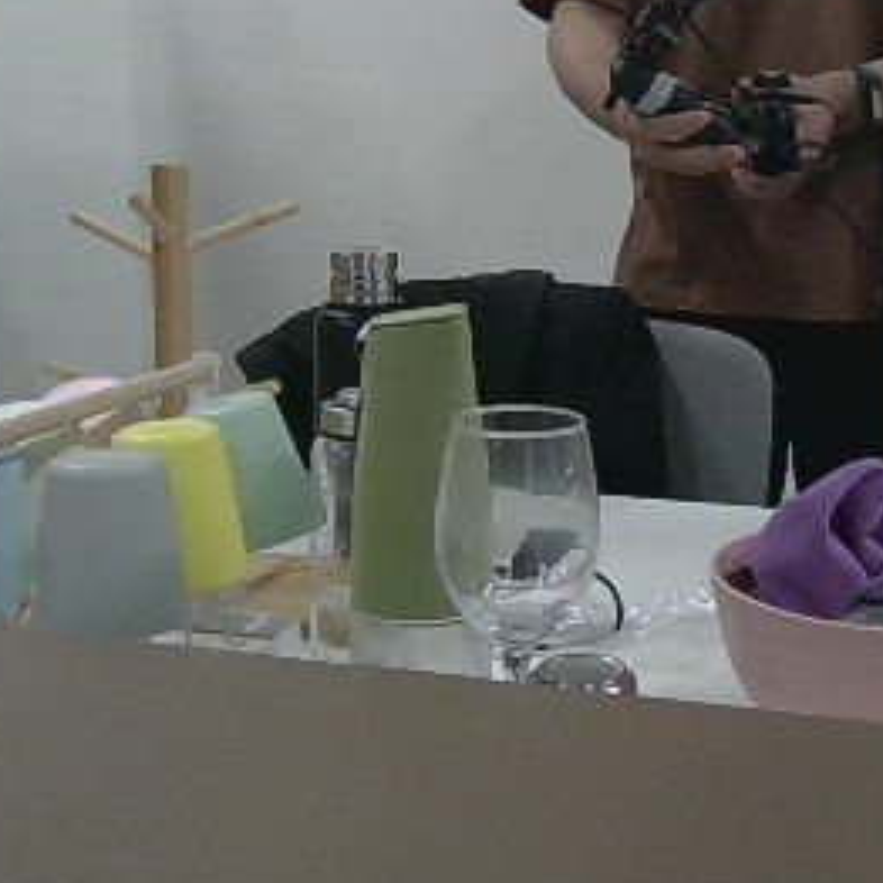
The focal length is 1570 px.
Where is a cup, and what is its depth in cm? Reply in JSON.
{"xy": [106, 530], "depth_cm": 74.5}
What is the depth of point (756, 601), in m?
0.764
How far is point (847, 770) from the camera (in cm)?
56.0
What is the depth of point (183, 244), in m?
1.023
